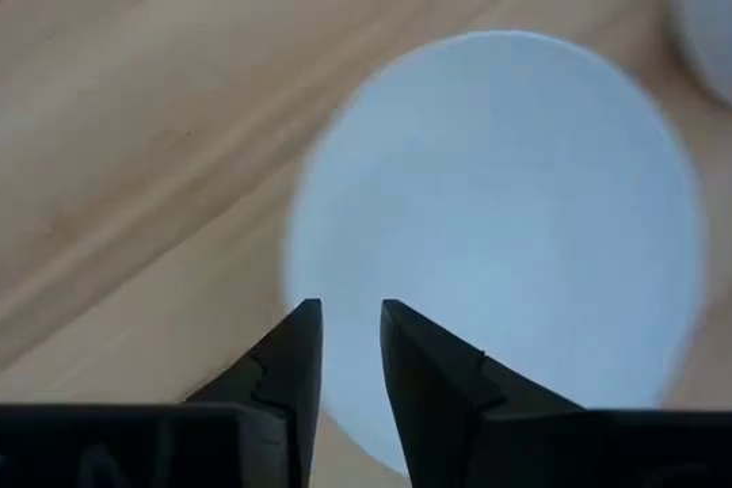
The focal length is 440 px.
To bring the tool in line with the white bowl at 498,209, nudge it right.
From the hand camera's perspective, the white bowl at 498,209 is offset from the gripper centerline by 0.002 metres up.
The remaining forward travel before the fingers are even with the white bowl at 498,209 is 0.104 metres.
